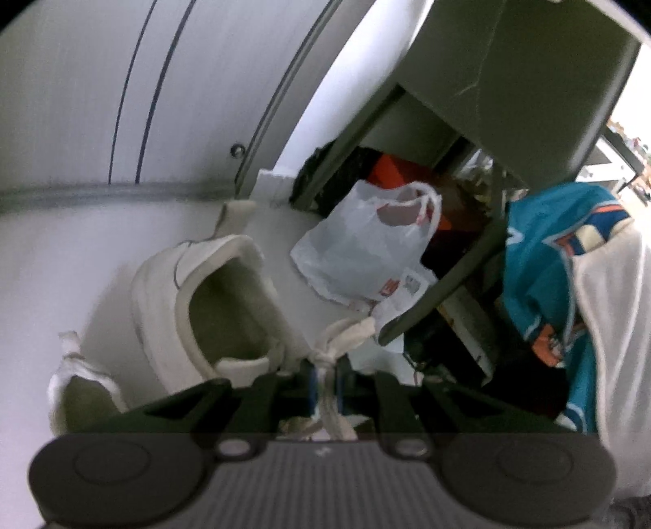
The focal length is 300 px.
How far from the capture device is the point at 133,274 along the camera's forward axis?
0.383 metres

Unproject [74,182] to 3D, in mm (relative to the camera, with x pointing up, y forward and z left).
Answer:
(181, 363, 424)

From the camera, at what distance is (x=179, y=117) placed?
39.7 centimetres

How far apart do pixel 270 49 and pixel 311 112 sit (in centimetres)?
16.9

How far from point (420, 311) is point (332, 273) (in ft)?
0.546

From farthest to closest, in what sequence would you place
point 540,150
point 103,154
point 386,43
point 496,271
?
point 496,271, point 386,43, point 103,154, point 540,150

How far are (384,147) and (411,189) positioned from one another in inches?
10.73

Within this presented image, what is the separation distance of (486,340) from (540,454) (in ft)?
1.911

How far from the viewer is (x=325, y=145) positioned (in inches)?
24.01

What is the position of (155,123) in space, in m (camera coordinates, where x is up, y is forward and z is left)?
(0.266, 0.381, 0.269)

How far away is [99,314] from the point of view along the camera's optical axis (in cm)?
31.9

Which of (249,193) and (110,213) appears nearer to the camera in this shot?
(110,213)

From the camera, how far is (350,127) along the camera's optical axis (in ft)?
1.898

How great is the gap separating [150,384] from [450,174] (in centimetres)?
95.4

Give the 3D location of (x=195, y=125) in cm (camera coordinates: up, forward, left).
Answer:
(27.7, 42.6, 21.4)

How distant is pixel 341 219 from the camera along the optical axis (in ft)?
1.661

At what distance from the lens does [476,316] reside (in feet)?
1.920

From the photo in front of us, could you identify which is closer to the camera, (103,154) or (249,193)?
(103,154)

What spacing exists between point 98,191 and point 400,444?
1.844ft

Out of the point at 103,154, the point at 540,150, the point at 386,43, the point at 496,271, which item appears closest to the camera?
the point at 540,150

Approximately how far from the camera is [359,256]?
0.490m

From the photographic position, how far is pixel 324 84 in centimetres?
47.1

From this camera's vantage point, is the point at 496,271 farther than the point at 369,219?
Yes
